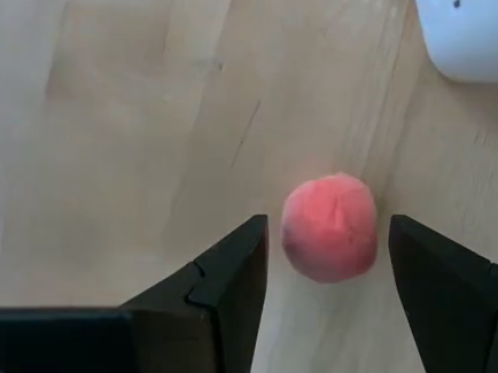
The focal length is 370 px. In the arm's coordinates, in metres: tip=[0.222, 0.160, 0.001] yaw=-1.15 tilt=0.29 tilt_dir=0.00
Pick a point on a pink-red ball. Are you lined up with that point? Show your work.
Pink-red ball: pixel (328, 226)
Where the gripper would land: (336, 234)
Gap right in the picture ≈ -0.002 m
Gap up in the picture ≈ 0.002 m
Picture right, in the arm's axes = (cos(yaw), sin(yaw)) = (cos(-1.15), sin(-1.15)) = (0.408, -0.913)
Picture up, in the arm's axes = (-sin(yaw), cos(yaw)) = (0.913, 0.408)
Move = gap right · picture right + gap up · picture up = -0.002 · (0.408, -0.913) + 0.002 · (0.913, 0.408) = (0.001, 0.003) m
Goal = tip + move = (0.222, 0.160) + (0.001, 0.003) = (0.223, 0.163) m
Distance to move = √(0.001² + 0.003²) = 0.003 m
Lined up (within 0.02 m)? 0.003 < 0.02, so yes
